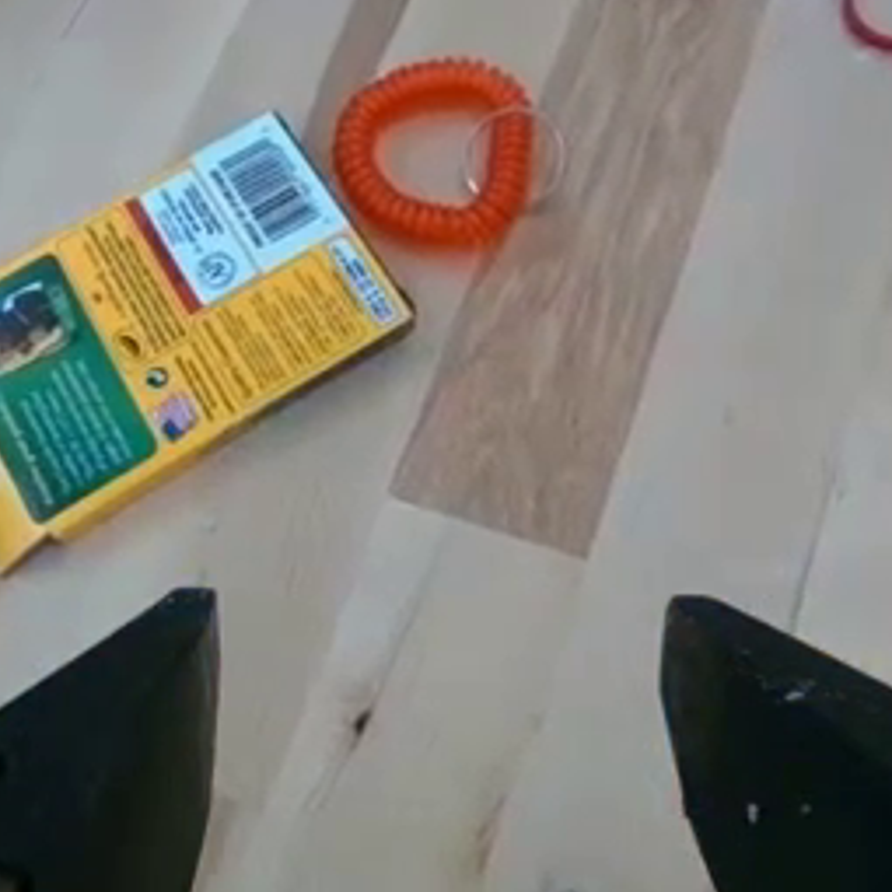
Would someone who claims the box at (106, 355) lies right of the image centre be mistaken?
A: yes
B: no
A: yes
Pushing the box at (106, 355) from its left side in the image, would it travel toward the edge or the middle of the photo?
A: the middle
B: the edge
A: the middle
